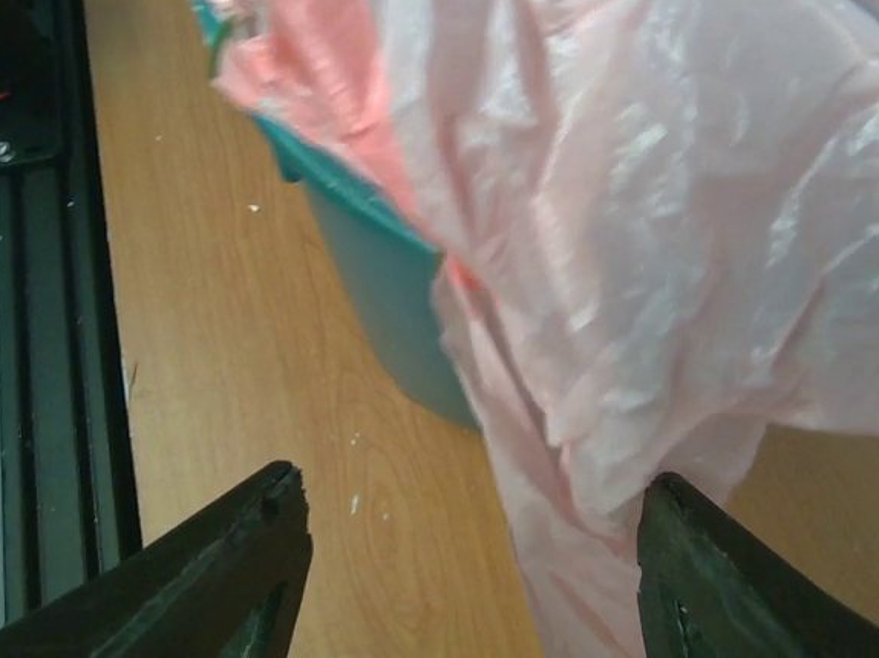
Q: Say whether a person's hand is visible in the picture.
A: No, no hand is visible.
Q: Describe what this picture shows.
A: Two black gripper fingers are near a pale pink plastic bag that hangs over a teal bin on a wood-look surface, with a dark grooved structure on the left.
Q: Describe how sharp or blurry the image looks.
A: The image is somewhat soft and grainy, with no crisp fine detail.
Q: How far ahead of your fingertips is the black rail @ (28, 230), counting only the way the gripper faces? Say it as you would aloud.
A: twenty-nine centimetres
